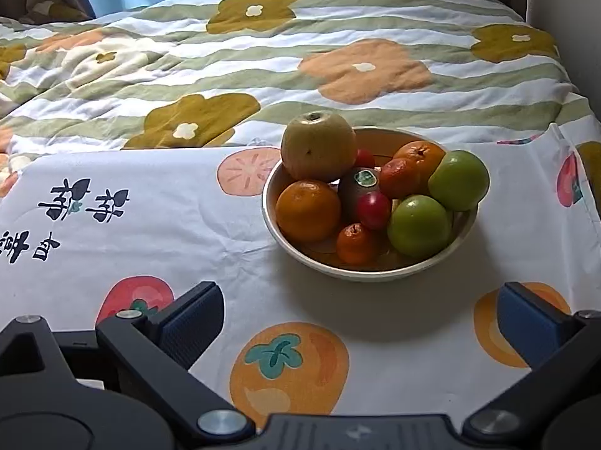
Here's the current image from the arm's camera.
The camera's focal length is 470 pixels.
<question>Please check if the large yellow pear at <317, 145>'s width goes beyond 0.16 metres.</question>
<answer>No</answer>
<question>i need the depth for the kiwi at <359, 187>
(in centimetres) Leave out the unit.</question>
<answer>42.4</answer>
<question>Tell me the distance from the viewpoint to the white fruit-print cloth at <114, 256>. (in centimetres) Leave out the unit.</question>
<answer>42.0</answer>
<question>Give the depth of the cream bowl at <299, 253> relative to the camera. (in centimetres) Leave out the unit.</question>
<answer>37.9</answer>
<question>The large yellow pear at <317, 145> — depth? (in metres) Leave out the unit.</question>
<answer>0.419</answer>
